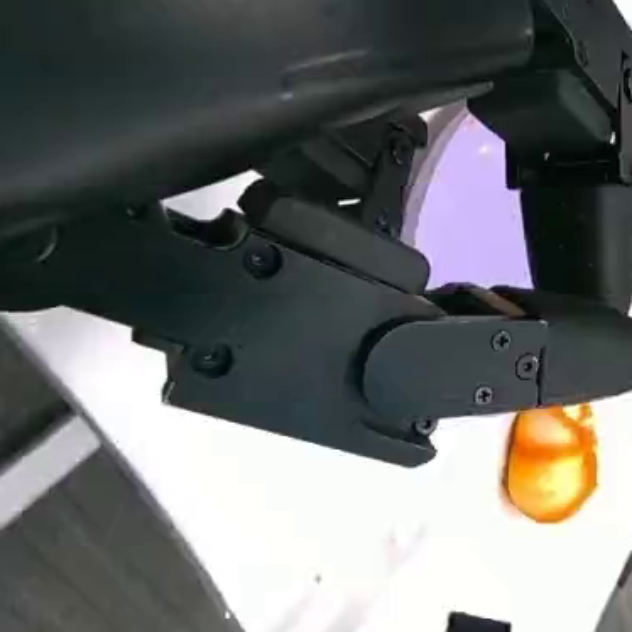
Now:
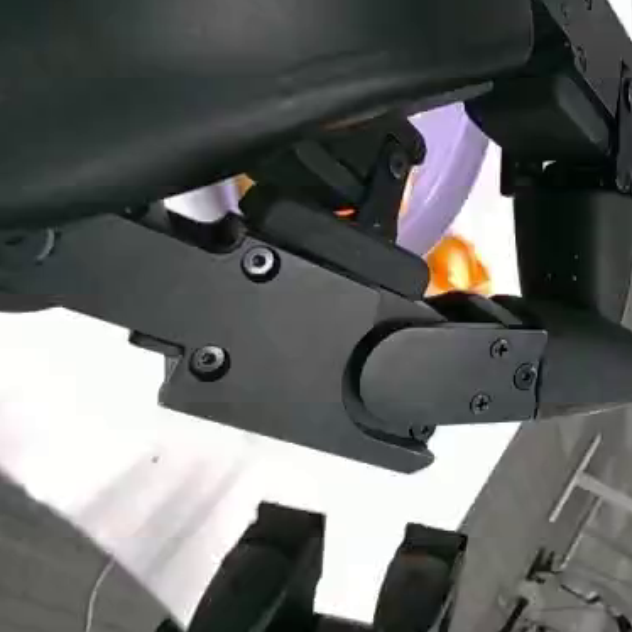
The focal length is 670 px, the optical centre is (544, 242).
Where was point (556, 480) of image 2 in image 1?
out of view
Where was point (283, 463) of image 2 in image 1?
[411, 598]
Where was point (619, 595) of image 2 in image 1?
out of view
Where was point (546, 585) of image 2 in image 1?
out of view
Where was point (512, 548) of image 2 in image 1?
out of view
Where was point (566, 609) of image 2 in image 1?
out of view
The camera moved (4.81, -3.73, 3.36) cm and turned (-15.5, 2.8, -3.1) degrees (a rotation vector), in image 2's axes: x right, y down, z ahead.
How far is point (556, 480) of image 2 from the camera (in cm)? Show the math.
In image 1: out of view, so can't triangulate
Depth ≈ 341.8 cm
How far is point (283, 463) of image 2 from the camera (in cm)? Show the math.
In image 1: (411, 598)
Lens distortion: too large to triangulate
Depth ≈ 39.1 cm
